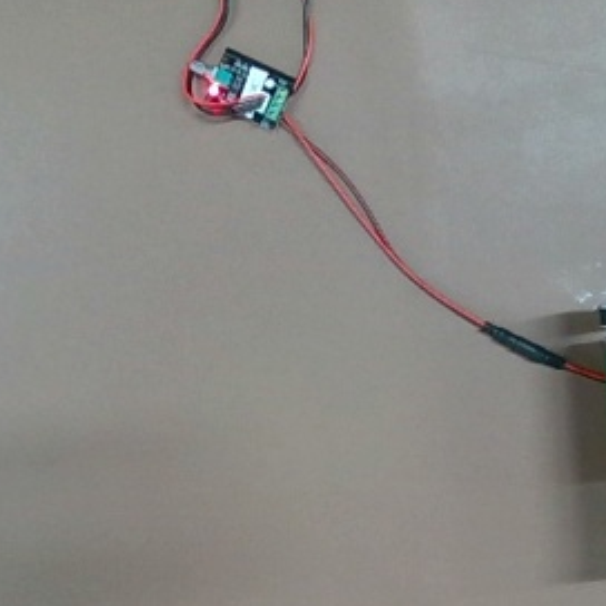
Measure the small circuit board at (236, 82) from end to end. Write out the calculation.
Actual size ≈ 5.2 cm
Edges: (208, 70), (283, 104)
Size in the image = sqrt((283 - 208)^2 + (104 - 70)^2) = 82 px
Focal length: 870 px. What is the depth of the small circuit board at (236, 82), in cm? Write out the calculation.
Distance from the camera = focal length * actual size / size in the image = 870 * 5.2 / 82 = 55.2 cm
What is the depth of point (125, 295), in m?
0.58
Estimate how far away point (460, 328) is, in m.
0.58
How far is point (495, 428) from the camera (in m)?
0.59
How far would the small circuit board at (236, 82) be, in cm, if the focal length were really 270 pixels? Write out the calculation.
Distance from the camera = focal length * actual size / size in the image = 270 * 5.2 / 82 = 17.1 cm
